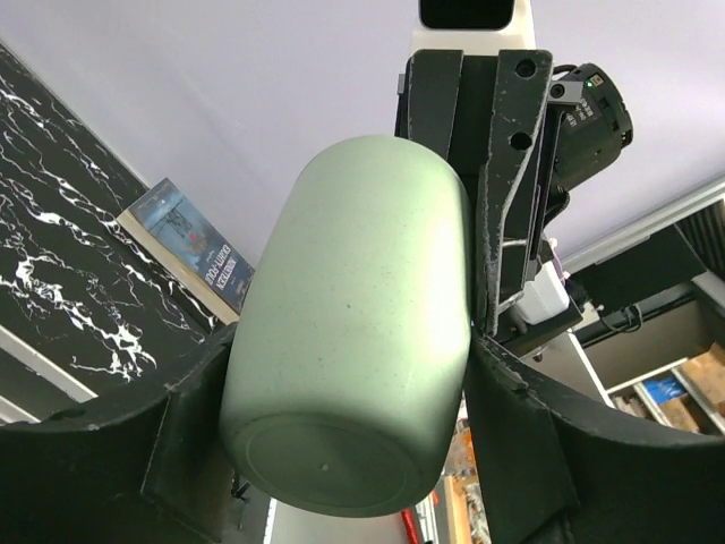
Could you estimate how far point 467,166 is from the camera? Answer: 0.176 m from the camera.
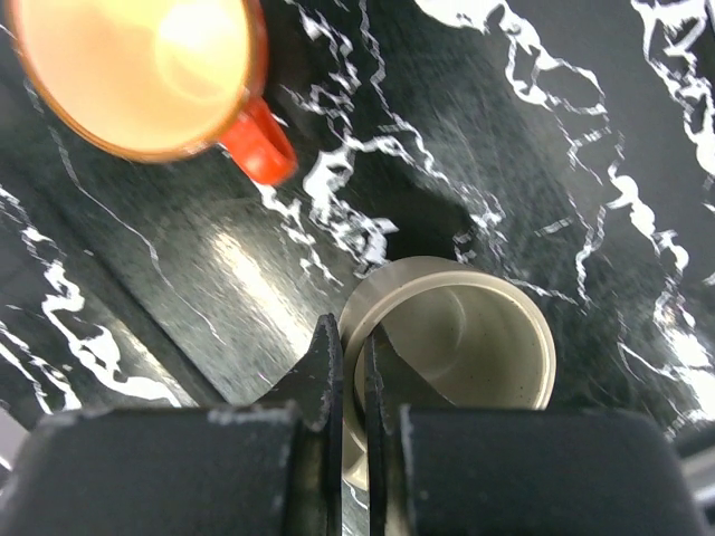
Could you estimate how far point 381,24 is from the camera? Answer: 0.160 m from the camera.
